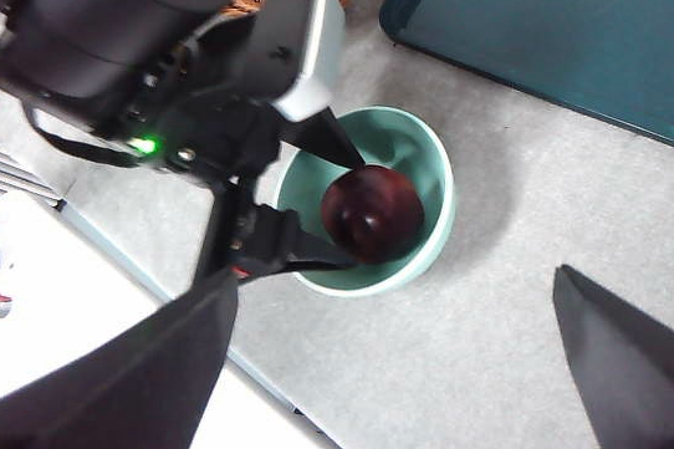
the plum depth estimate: 326 mm.
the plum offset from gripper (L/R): 14 mm left.
